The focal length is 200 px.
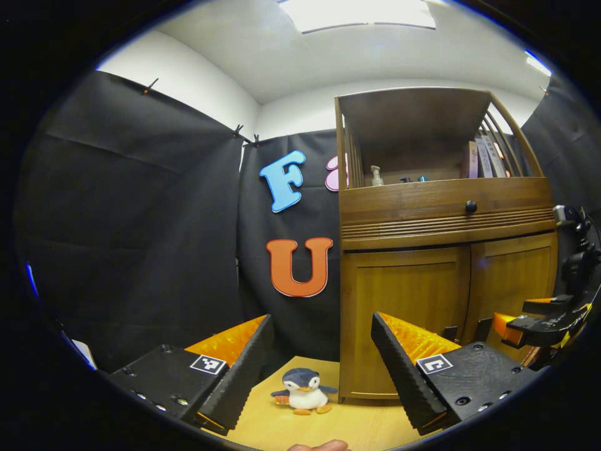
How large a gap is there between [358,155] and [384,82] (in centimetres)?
155.6

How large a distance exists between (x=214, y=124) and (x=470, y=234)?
121.1 centimetres

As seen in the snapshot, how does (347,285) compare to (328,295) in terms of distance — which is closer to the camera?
(347,285)

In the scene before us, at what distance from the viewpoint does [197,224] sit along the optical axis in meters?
0.765

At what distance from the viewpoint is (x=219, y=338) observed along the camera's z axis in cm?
9.9

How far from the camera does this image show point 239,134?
1.041 meters

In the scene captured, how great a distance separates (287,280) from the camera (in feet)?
2.782

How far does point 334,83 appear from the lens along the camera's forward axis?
1587 mm

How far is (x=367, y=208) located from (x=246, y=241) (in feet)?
2.179

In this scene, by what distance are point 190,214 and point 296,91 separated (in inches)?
76.45

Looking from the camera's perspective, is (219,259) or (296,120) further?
(296,120)

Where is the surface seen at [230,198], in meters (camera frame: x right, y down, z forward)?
(-0.345, -0.146, 0.933)

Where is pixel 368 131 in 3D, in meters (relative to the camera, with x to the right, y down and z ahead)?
(0.264, -0.438, 0.702)

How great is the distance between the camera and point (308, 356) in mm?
776

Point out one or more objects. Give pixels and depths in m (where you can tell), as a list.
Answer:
- cabinet (442, 213): 0.314 m
- small penguin plush (303, 391)
- bottle (375, 175): 0.731 m
- light wooden floor (317, 426)

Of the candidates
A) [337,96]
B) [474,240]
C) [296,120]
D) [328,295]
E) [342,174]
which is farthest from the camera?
[296,120]

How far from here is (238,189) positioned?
99.2 centimetres

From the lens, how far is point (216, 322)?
704 millimetres
